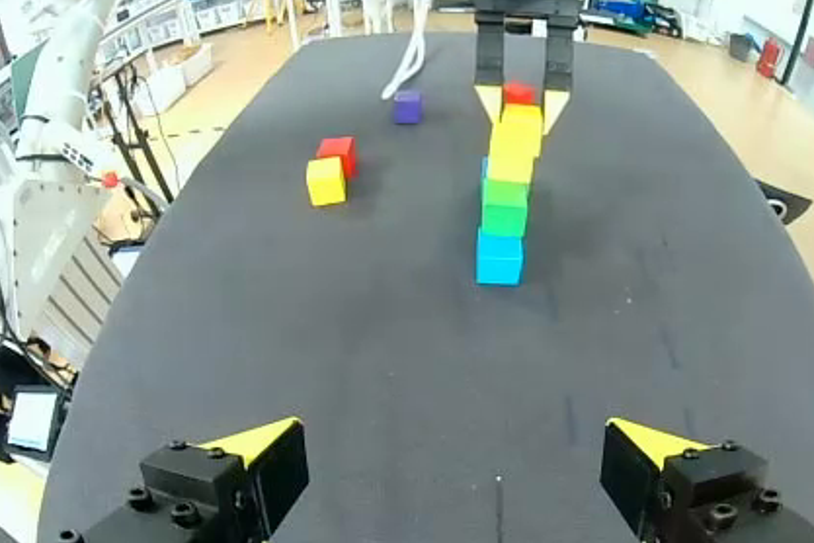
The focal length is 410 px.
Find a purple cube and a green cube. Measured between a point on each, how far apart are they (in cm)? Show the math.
Purple cube: pixel (407, 104), depth ≈ 42.8 cm
Green cube: pixel (506, 208), depth ≈ 27.0 cm
Offset in the image plane ≈ 17.6 cm
Depth offset = 42.8 − 27.0 = 15.8 cm
Total distance = √(offset in the image plane² + depth offset²) = √(17.6² + 15.8²) = 23.7 cm
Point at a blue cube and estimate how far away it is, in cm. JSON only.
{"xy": [498, 266], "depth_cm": 28.9}
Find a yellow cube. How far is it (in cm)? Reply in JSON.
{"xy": [325, 172], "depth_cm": 33.6}
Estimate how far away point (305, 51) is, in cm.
62.8
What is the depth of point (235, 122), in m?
0.46
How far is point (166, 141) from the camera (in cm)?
188.4
